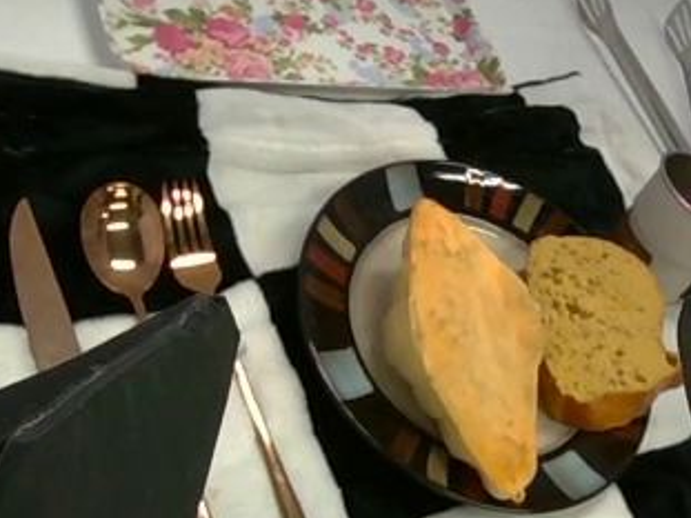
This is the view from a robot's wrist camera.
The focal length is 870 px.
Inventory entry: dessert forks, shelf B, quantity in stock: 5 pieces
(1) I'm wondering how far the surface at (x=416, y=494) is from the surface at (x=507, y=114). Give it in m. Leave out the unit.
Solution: 0.305
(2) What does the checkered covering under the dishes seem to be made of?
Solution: It seems to be made of soft fabric.
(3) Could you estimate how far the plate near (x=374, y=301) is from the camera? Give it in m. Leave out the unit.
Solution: 0.477
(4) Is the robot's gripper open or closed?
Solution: The gripper can't be seen clearly enough to tell whether it is open or closed.
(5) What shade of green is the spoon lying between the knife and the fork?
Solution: The spoon isn't green; it is a shiny copper or rose-gold color.
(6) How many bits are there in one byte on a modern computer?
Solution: Eight bits
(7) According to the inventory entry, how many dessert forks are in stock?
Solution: There are 5 pieces of dessert forks in stock.
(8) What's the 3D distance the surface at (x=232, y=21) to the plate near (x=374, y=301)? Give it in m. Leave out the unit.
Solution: 0.232
